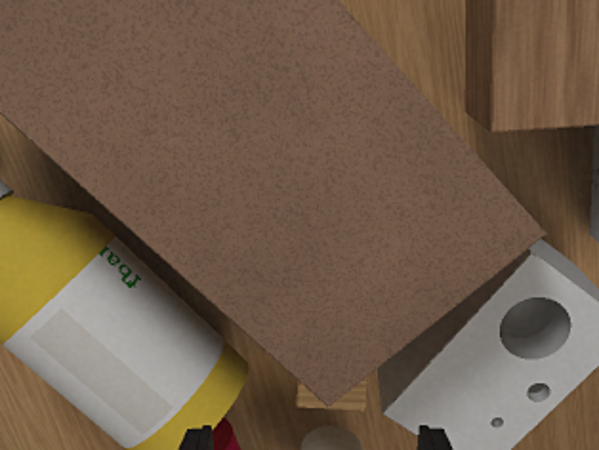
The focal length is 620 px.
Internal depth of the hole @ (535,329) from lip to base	16 millimetres
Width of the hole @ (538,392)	8 millimetres
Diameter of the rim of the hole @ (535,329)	24 millimetres
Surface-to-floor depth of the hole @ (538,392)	6 millimetres
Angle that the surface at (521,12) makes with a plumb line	90°
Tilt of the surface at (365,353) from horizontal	0°
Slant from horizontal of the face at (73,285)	41°
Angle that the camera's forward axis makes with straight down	19°
